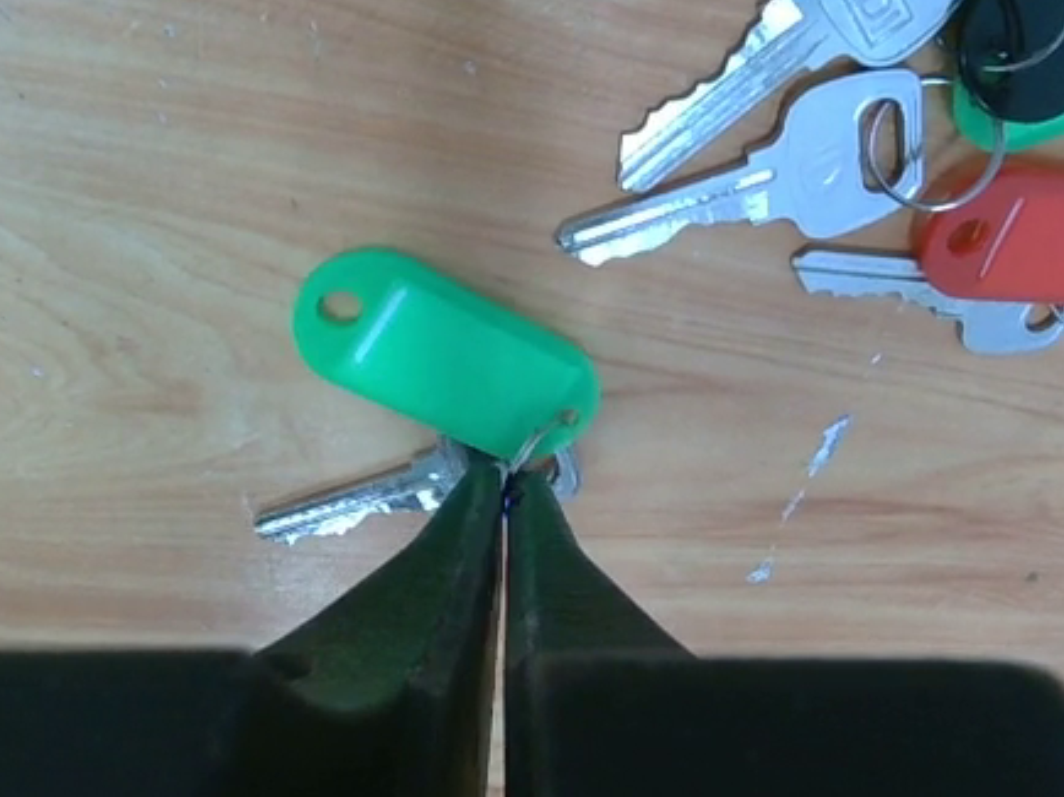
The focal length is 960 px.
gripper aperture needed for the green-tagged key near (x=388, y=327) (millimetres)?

21 mm

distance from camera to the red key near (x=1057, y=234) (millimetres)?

142 mm

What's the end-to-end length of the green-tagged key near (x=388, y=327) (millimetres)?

48 mm

